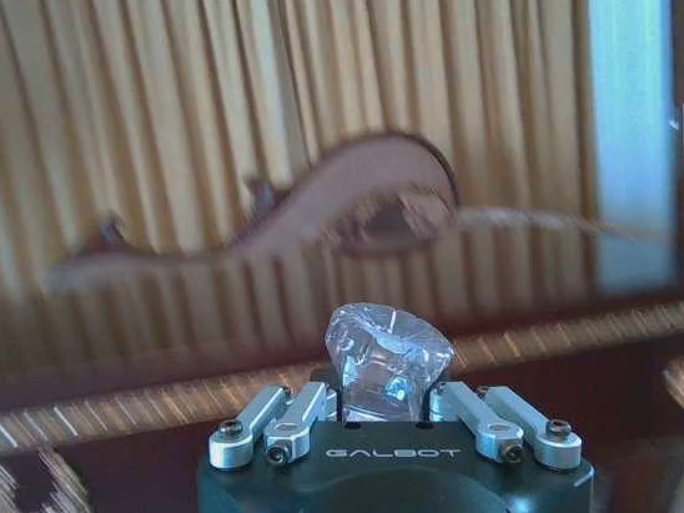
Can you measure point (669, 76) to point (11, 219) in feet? 9.3 feet
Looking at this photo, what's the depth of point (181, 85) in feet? 7.7 feet
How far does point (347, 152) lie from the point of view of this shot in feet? 6.3 feet
